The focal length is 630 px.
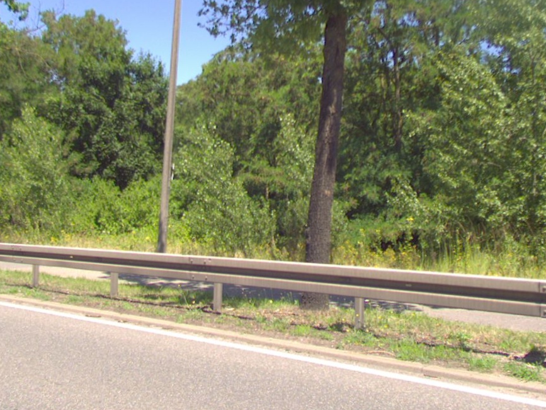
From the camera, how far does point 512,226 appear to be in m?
13.6

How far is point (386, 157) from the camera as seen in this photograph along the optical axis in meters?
20.7

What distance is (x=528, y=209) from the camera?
1410cm

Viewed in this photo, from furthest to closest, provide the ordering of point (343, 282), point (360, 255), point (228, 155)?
point (228, 155)
point (360, 255)
point (343, 282)

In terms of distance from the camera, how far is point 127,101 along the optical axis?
32.5 m

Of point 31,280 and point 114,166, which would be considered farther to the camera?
point 114,166

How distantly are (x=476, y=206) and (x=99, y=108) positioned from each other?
22.2m

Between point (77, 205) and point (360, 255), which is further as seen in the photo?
point (77, 205)

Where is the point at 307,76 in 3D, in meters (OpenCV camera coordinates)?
(1.19, -4.49, 22.69)

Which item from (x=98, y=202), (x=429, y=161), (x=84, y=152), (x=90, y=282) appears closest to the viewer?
(x=90, y=282)

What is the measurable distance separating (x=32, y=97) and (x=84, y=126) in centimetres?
369

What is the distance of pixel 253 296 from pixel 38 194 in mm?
19408

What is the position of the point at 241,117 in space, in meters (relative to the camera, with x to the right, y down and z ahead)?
(-1.35, -3.50, 25.86)

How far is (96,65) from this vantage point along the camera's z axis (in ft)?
112

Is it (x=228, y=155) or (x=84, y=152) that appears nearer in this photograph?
(x=228, y=155)

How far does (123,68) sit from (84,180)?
6070 millimetres

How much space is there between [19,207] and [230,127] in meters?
8.87

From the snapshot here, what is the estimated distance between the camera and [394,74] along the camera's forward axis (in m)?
21.3

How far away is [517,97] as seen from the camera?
1386cm

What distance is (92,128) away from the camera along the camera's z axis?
33082 mm

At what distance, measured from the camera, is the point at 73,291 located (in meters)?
9.99

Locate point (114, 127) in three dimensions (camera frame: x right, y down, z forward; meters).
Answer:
(-8.22, -3.95, 31.97)

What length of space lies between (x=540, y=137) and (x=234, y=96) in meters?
14.3
